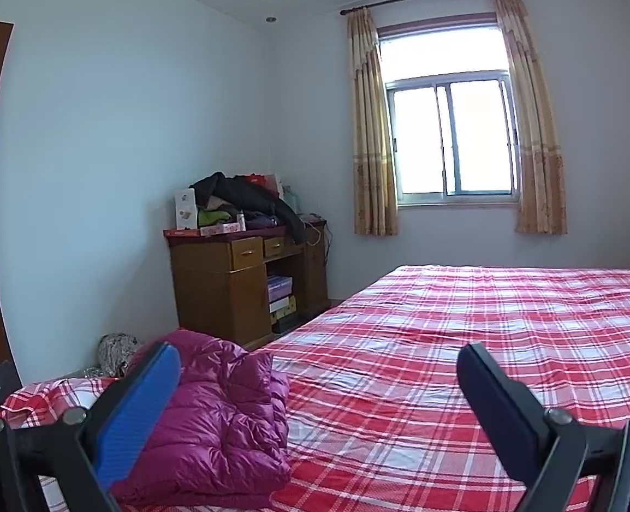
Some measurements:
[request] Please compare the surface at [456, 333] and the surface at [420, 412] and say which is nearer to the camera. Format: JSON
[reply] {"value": "surface at [420, 412]"}
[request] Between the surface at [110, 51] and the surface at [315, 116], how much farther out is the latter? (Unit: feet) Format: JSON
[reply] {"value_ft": 3.7}
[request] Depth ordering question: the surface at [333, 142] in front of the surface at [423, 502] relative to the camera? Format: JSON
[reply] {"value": false}
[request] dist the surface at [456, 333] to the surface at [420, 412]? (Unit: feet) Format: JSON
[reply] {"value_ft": 1.1}
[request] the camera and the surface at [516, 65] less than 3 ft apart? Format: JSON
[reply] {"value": false}
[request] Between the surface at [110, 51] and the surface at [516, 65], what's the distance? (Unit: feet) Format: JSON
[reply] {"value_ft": 8.8}
